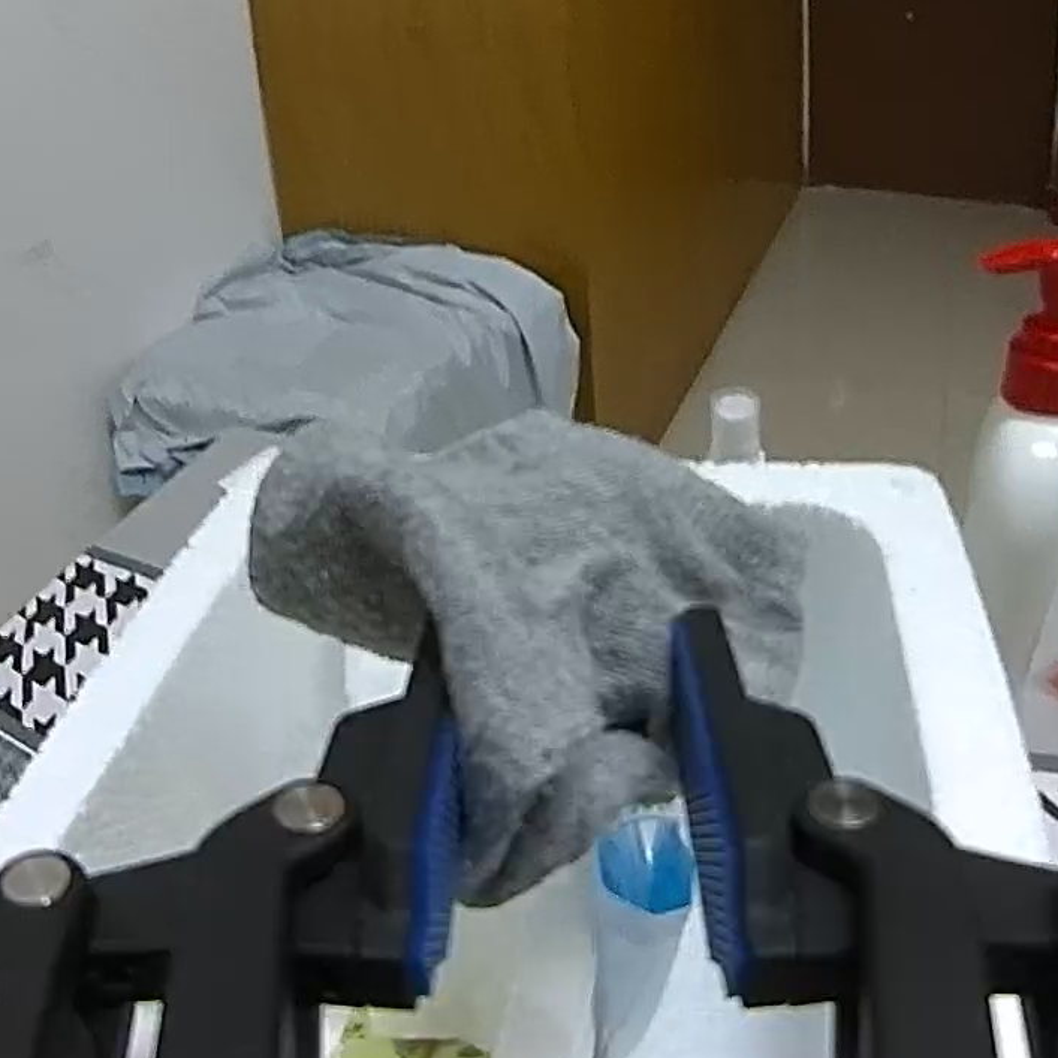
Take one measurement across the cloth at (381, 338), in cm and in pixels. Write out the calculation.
True size ≈ 68.3 cm
Edge pixels: (123, 382), (566, 307)
Size in the image = √((566 − 123)² + (382 − 307)²) = 449 px
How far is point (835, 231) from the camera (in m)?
3.228
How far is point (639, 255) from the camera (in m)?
1.713
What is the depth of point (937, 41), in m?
3.264
